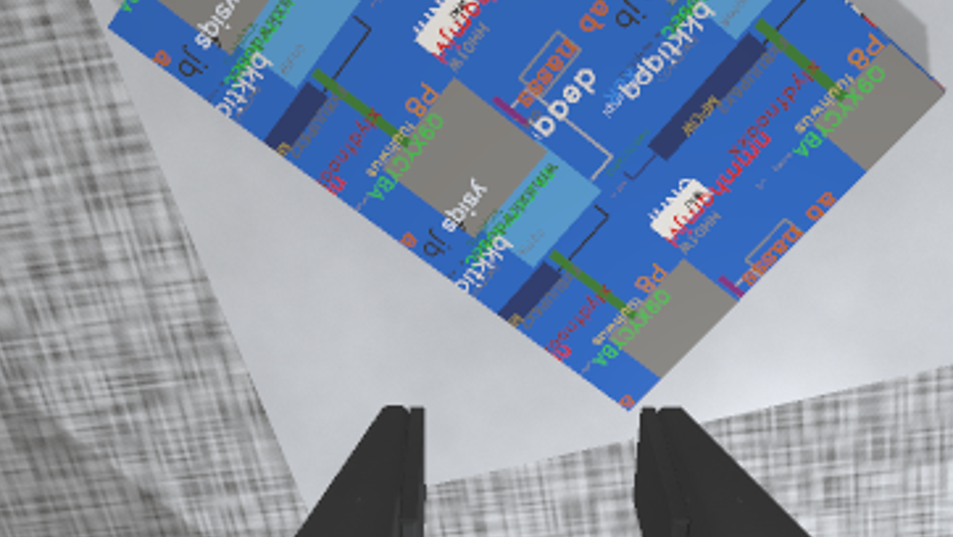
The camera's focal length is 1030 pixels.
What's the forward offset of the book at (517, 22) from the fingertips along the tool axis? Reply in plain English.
0.210m forward.
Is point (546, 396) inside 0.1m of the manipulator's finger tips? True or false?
false
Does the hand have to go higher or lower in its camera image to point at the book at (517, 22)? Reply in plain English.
Move up in the image.
